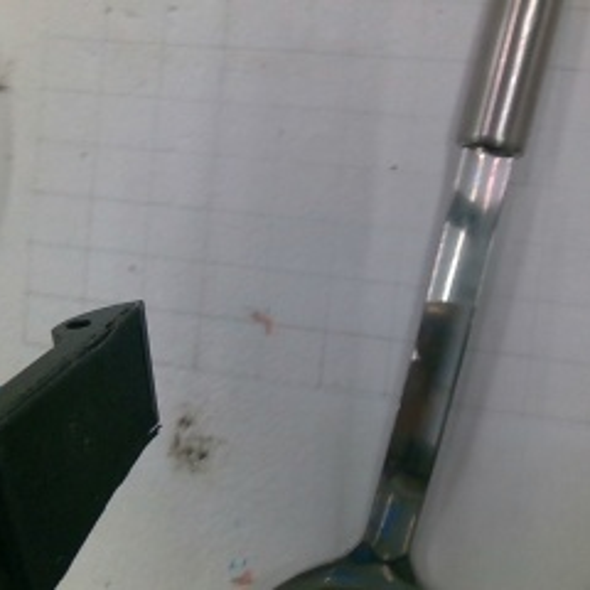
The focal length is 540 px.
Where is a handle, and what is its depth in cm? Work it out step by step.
Pixel: (507, 67)
Edge pixels: (476, 66), (540, 80)
Apparent size = sqrt((540 - 476)^2 + (80 - 66)^2) = 66 px
True size: about 2.2 cm
Depth = focal length * true size / apparent size = 540 * 2.2 / 66 = 18.0 cm
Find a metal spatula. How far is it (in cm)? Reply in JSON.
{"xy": [470, 224], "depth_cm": 18.5}
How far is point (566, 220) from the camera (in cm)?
18.1
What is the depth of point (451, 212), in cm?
18.6
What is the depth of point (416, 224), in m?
0.19
